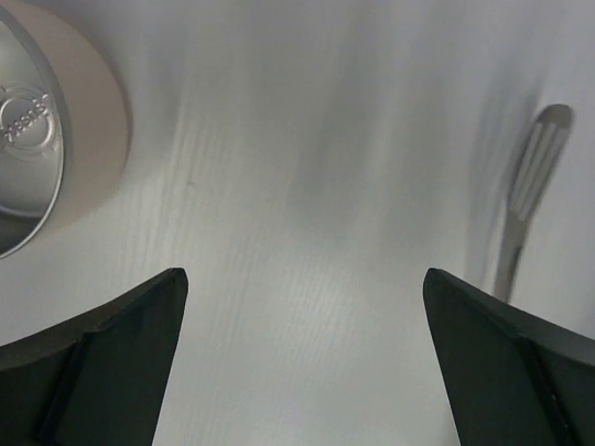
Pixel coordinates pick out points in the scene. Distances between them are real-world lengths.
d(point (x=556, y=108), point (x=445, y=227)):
0.078 metres.
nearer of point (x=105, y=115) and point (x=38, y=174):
Point (x=105, y=115).
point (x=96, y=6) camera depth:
0.205 metres.
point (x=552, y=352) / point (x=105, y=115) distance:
0.190 metres.
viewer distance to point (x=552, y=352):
0.075 metres.
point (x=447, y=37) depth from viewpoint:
0.200 metres.
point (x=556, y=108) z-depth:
0.205 metres.
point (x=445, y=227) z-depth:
0.225 metres.
